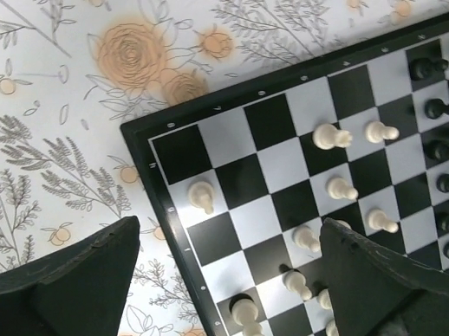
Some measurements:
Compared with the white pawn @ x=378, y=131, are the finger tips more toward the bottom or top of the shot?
The finger tips are nearer the bottom of the shot than the white pawn @ x=378, y=131.
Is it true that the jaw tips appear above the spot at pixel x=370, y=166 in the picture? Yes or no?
No.
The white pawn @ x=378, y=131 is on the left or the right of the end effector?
Right, no doubt.
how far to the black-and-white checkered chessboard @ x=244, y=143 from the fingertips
Close to 9.0 centimetres.
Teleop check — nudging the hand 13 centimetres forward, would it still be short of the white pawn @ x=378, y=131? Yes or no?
no
